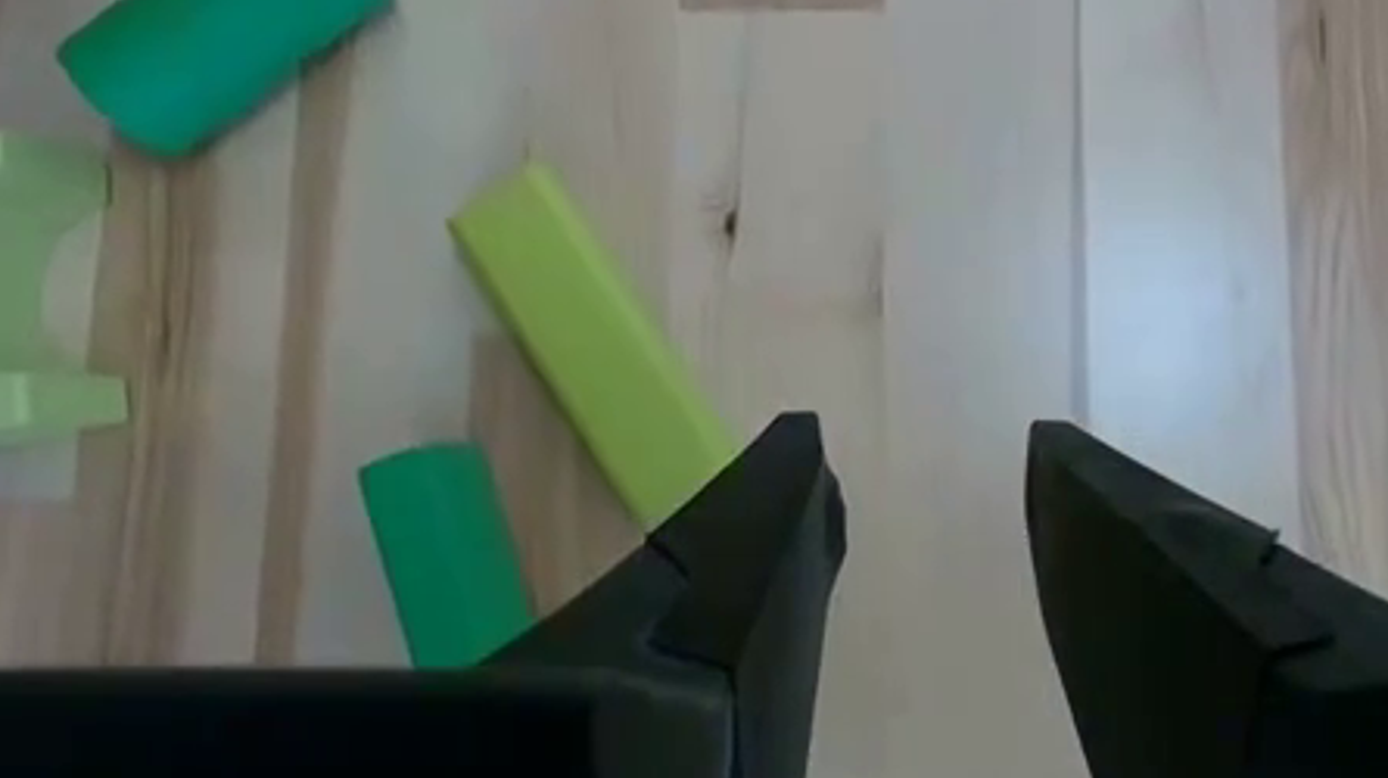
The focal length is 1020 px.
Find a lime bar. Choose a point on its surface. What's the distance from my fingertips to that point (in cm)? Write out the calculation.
Where the fingertips would meet: at (933, 461), depth ~ 10.9 cm
Lime bar: at (627, 393), depth ~ 20.3 cm
Ahead = object depth - fingertip depth = 20.3 - 10.9 = 9.4 cm
Right of the fingertips ~ -5.2 cm
Down from the fingertips ~ 0.3 cm
Straight-line distance = sqrt(ahead**2 + right**2 + down**2) = sqrt(9.4**2 + (-5.2)**2 + 0.3**2) = 10.7 cm
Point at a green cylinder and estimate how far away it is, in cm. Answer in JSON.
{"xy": [200, 45], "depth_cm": 20.5}
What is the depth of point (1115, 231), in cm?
21.9
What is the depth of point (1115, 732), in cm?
7.9
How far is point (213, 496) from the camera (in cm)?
21.7
